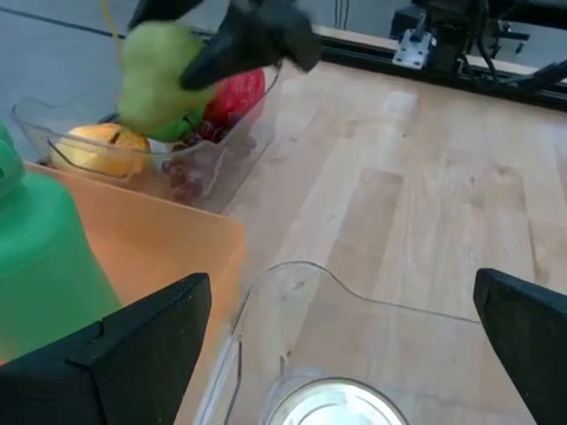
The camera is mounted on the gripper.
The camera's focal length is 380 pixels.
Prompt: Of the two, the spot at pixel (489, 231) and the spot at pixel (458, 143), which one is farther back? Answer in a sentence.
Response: The spot at pixel (458, 143) lies farther out.

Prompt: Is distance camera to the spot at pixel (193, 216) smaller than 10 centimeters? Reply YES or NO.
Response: NO

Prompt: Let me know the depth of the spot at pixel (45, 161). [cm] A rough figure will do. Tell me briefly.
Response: Depth: 34 centimeters.

